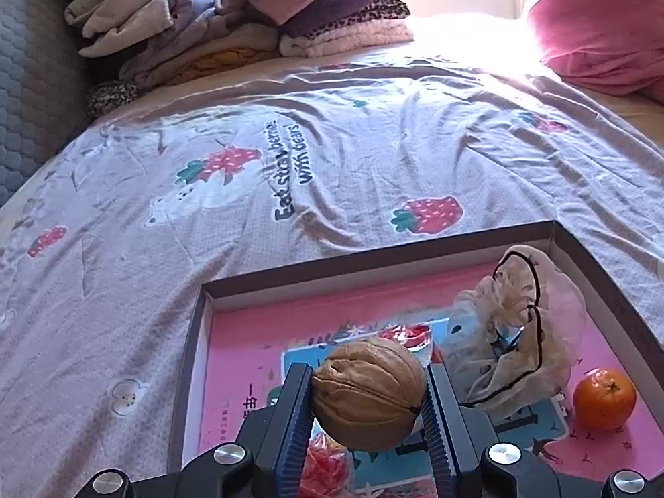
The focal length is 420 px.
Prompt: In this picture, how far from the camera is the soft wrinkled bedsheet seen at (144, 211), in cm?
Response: About 44.4 centimetres

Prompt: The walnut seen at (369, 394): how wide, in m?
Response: About 0.028 metres

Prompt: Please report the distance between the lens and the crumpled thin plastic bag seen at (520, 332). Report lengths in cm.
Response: About 23.5 centimetres

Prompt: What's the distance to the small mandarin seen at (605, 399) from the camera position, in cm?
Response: About 19.7 centimetres

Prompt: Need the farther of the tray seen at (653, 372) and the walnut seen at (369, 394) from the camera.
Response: The tray

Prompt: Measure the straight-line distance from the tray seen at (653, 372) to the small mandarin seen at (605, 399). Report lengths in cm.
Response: About 5.8 centimetres

